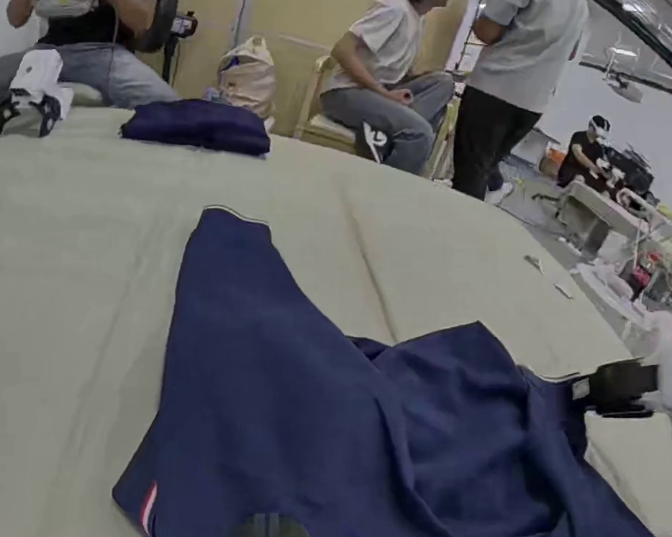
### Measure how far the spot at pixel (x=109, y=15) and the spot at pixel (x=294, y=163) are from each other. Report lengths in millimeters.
About 874 millimeters apart.

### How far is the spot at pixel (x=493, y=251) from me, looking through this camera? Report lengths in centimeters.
About 82.3 centimeters.

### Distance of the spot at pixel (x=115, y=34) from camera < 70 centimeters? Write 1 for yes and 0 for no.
0

